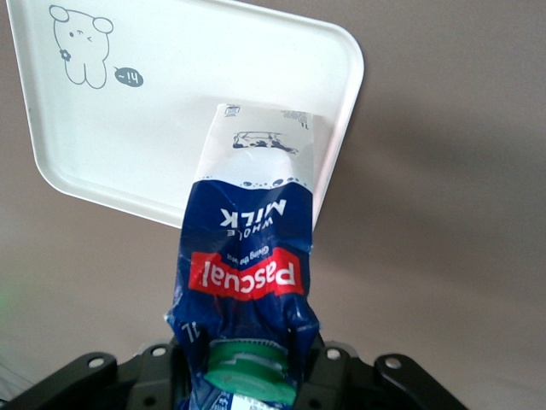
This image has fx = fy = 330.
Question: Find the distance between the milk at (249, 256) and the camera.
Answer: It's 0.141 m away.

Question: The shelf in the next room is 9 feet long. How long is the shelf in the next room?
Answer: 9 feet

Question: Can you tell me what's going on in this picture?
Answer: A robot gripper holds a crumpled blue and white package with a green cap, partly over a white tray with a cartoon animal drawn on it.

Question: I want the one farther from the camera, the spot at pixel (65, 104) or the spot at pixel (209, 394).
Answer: It's the spot at pixel (65, 104).

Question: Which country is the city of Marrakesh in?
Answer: Marrakesh is in Morocco.

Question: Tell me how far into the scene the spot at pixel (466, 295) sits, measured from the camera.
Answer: Roughly 0.343 m.

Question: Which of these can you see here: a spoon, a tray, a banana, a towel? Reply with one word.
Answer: Tray

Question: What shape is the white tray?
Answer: Rectangular with rounded corners

